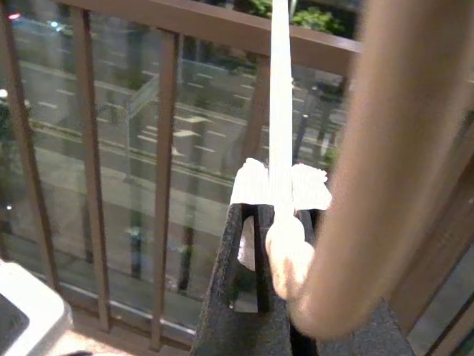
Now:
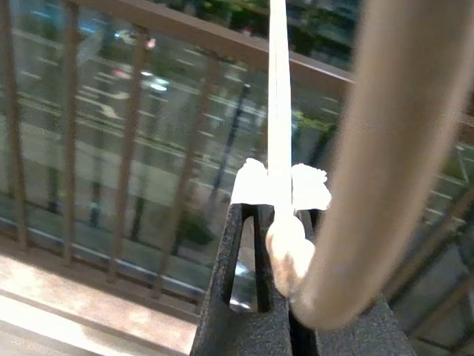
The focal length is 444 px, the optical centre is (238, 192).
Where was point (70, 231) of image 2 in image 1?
[104, 291]
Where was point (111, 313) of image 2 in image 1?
out of view
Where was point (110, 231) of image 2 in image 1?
[150, 289]
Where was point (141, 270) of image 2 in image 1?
[189, 336]
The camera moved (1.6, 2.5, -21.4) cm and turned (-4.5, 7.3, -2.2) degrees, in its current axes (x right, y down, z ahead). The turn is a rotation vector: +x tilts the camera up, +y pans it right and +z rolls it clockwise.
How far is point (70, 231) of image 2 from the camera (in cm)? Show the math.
Match in image 1: (104, 291)
Lens distortion: small
With the camera's turn undone = (104, 291) rotated by (4.5, -7.3, 2.2) degrees = (39, 252)
Shift in x = 39 − 70 = -31 px
Pixels from centre = 39 − 238 = -199 px
Depth = (focal length × move right − pixels from centre × move ahead) / shift = (444 × 1.6 − (-199) × (-21.4)) / (-31) = (710.4 − 4258.6) / (-31) = -3548.2 / (-31) = 114.5 cm
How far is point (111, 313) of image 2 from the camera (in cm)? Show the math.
Match in image 1: out of view, so can't triangulate
Depth ≈ 122.8 cm
